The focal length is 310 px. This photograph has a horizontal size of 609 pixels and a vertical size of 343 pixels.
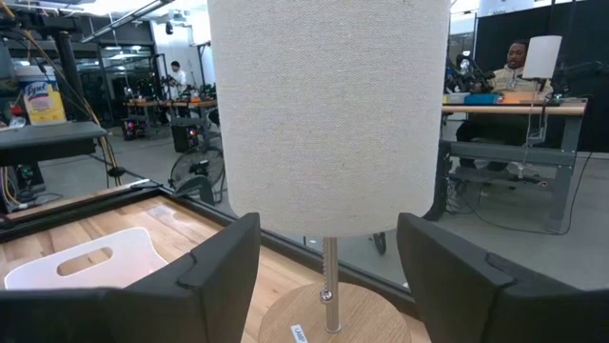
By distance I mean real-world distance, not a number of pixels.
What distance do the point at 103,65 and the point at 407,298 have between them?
5324mm

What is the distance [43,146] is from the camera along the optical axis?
803 millimetres

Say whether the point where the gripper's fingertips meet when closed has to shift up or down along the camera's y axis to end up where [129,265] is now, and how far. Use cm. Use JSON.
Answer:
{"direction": "down", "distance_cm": 10.1}

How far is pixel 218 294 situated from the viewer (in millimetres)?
65

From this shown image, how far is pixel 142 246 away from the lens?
0.399 m

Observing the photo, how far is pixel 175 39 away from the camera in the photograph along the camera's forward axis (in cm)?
475.1

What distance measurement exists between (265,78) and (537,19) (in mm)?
3139

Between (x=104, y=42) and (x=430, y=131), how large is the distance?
5.424 metres

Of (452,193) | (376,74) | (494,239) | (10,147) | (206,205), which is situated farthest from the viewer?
(452,193)

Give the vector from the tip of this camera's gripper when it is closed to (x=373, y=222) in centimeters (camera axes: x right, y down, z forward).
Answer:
(3.3, 1.2, 8.3)

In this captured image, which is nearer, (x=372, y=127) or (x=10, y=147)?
(x=372, y=127)

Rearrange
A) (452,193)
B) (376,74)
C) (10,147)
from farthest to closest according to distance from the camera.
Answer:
(452,193), (10,147), (376,74)

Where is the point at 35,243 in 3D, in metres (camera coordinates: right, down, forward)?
(-0.478, 0.125, 0.543)

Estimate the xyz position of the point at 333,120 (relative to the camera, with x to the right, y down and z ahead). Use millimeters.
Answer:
(17, -30, 179)

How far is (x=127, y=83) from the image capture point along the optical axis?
458.6 cm

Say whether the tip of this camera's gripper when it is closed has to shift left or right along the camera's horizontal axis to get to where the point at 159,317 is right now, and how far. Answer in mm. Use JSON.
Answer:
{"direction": "left", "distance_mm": 31}

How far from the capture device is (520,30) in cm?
249.3

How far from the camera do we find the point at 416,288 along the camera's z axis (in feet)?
0.304

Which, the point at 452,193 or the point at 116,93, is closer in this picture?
the point at 452,193

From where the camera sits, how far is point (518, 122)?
200.8 centimetres

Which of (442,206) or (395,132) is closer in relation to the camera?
(395,132)

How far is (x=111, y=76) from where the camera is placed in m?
4.481

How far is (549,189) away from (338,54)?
9.539 feet

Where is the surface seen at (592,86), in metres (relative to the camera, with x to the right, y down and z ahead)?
(2.335, -0.701, 2.472)

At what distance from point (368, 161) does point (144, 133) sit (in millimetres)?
5190

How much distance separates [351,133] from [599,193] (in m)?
3.089

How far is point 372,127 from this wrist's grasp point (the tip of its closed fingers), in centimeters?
8.9
